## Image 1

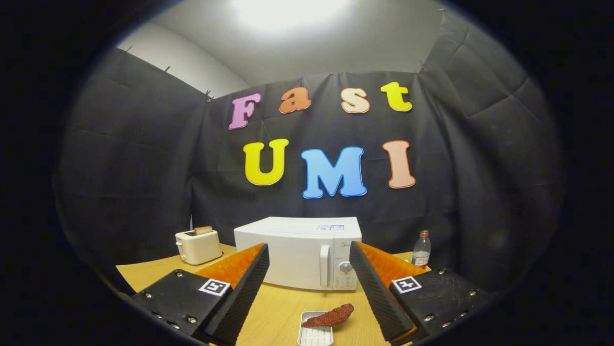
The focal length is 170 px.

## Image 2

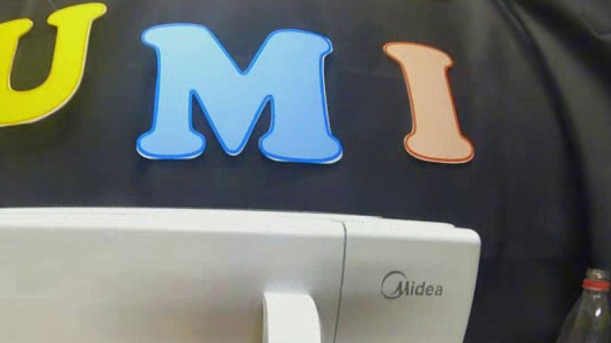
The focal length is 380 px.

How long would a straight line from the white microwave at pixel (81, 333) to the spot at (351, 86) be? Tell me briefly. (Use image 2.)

About 0.642 m.

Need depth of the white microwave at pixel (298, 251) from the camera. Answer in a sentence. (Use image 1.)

I'd estimate 0.430 m.

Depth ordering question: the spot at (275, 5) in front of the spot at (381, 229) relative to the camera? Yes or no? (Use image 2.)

no

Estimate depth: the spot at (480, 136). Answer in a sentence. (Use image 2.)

The spot at (480, 136) sits about 0.727 m away.

